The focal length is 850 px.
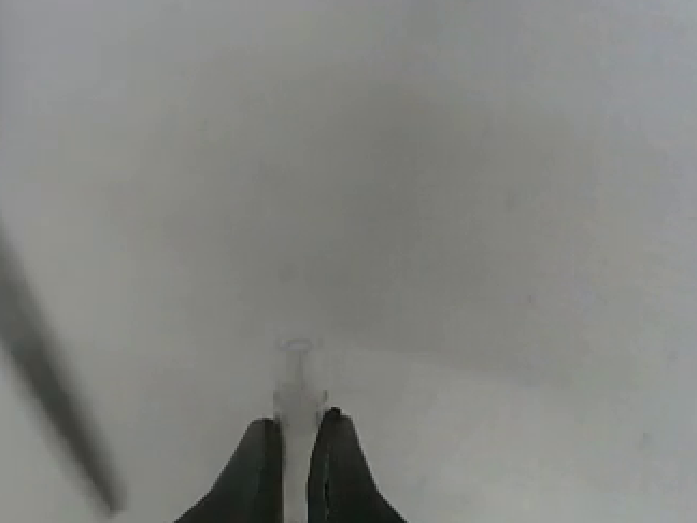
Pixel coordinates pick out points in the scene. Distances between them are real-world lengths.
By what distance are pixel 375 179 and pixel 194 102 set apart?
0.139 feet

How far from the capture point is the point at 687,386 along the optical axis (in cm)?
16.8

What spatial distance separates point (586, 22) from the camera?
160mm

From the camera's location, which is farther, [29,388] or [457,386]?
[29,388]

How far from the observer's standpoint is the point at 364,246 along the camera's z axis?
18.0 cm

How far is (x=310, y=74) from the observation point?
17.5cm

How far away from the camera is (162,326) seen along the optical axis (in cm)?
19.6

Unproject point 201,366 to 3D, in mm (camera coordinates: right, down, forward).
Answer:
(-34, 25, 196)

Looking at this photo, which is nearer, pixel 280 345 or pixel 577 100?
pixel 577 100

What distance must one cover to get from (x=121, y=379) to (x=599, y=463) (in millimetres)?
111

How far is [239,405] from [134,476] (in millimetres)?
37

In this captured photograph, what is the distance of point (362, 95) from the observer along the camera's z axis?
0.173 m

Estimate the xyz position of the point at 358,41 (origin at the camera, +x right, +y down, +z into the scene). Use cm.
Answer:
(0.2, -4.3, 17.1)

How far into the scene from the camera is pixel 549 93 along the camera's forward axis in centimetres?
16.4

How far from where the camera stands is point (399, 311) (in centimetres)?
18.1

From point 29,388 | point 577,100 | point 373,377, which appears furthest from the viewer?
point 29,388

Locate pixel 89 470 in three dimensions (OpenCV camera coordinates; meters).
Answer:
(-0.066, 0.053, 0.211)

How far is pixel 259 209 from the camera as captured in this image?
18.4 cm

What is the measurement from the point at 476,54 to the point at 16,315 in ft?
0.407

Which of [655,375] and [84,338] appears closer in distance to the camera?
[655,375]

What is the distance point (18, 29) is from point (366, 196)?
8.6cm

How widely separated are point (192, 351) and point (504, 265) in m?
0.074

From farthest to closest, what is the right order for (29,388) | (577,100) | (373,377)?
(29,388) → (373,377) → (577,100)
